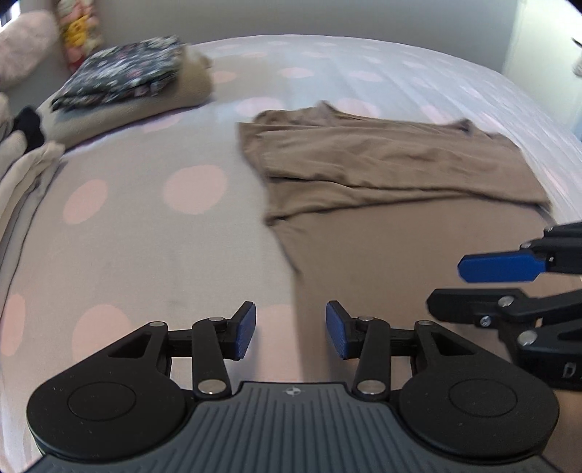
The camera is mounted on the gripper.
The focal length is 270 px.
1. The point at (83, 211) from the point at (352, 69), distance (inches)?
22.5 inches.
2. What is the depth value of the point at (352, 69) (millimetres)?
501 millimetres.
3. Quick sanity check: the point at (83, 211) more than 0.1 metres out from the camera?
Yes.
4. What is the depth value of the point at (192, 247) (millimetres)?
224 millimetres.
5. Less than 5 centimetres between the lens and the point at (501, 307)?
No.
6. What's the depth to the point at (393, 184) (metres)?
0.262 metres.
